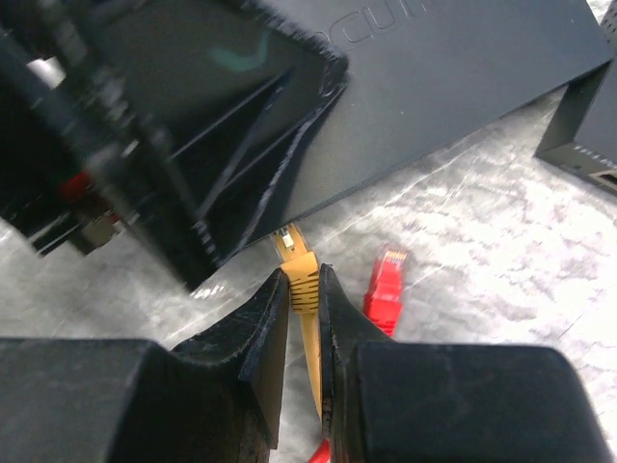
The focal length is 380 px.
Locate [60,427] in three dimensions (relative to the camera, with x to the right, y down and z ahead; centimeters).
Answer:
(-2.0, 1.6, 3.0)

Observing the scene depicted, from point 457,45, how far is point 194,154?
0.319ft

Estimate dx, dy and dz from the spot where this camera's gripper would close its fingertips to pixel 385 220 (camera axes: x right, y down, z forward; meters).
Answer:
(0.034, -0.022, 0.008)

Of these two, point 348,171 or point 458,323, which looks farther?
point 458,323

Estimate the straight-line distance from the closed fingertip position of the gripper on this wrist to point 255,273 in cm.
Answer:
2.1

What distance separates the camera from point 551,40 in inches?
4.97

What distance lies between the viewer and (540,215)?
15.7cm

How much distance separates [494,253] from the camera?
6.17 inches

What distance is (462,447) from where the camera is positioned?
0.03 metres

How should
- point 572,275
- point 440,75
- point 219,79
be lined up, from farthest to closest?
point 572,275
point 440,75
point 219,79

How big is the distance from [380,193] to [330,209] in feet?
0.07

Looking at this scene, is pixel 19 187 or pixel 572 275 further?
pixel 572 275

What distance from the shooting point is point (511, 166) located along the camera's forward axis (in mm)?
157

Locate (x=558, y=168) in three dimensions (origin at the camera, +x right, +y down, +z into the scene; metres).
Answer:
(0.101, -0.025, 0.156)

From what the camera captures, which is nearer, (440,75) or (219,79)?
(219,79)

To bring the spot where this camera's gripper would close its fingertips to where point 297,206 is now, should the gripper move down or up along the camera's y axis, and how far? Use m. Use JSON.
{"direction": "up", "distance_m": 0.026}

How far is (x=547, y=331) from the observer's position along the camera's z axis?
0.512ft

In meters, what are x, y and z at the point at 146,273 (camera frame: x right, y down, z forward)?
(-0.071, 0.018, 0.158)

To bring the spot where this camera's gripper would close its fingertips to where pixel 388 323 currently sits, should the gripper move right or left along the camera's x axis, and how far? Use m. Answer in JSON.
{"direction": "right", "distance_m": 0.034}

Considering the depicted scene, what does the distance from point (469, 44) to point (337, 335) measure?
0.11m

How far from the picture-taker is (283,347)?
12.3 centimetres

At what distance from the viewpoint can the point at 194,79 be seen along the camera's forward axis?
0.07m

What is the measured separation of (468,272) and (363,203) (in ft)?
0.17

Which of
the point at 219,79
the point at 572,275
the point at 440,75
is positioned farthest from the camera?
the point at 572,275

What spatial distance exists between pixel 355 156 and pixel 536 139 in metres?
0.09

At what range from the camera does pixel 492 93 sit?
0.13 metres

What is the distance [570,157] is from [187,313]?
0.536 feet
